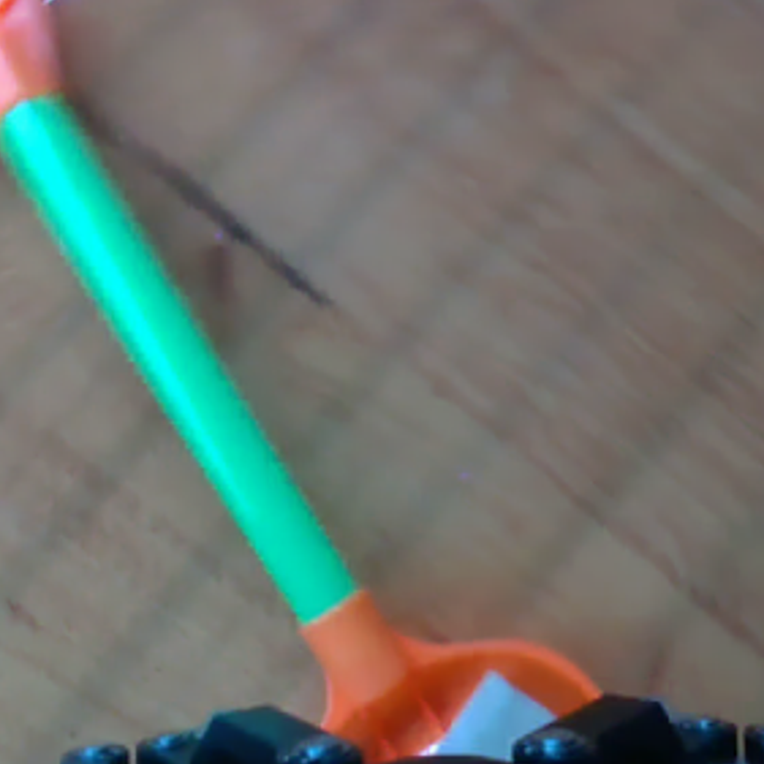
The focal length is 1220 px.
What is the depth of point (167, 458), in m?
0.370
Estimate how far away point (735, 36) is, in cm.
38.9
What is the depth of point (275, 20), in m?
0.379
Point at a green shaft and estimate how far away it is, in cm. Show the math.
Location: (44, 145)
Edges: (20, 107), (333, 604)
Span in pixels = √((333 − 20)² + (604 − 107)²) = 587 px
True span ≈ 16.9 cm
Distance from the camera = focal length × true span ÷ span in pixels = 1220 × 16.9 ÷ 587 = 35.1 cm
